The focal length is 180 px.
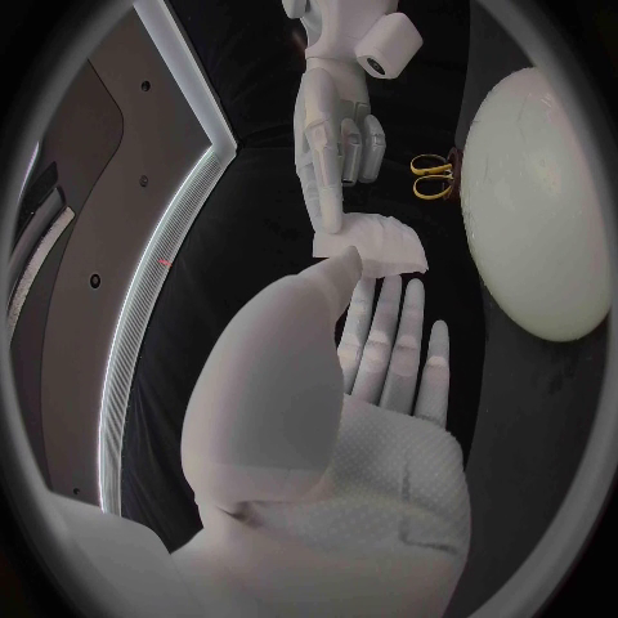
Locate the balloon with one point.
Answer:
[533,193]

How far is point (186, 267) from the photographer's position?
0.959m

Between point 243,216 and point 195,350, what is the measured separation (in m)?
0.649

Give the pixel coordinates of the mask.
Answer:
(379,243)

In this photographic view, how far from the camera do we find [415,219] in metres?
0.657

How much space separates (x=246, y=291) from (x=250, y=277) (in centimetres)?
5.8

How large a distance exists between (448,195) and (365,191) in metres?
0.598

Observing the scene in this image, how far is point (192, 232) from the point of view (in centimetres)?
104.3

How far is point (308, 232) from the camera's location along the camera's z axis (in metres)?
0.766

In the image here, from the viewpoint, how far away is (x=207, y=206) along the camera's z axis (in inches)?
42.17

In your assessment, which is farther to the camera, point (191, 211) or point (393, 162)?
point (191, 211)

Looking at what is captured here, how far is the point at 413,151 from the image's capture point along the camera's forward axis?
2.479 ft

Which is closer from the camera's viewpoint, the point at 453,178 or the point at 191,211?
the point at 453,178

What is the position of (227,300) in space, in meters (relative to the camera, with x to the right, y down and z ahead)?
(-0.404, -0.038, 0.789)

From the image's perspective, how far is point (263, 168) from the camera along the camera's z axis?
3.301 ft

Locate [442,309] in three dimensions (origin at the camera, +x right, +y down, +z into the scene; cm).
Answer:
(48.1, -0.2, 53.6)

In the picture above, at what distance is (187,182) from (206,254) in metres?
0.537

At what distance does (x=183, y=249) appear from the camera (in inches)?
40.26

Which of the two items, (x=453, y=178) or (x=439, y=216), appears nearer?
(x=453, y=178)
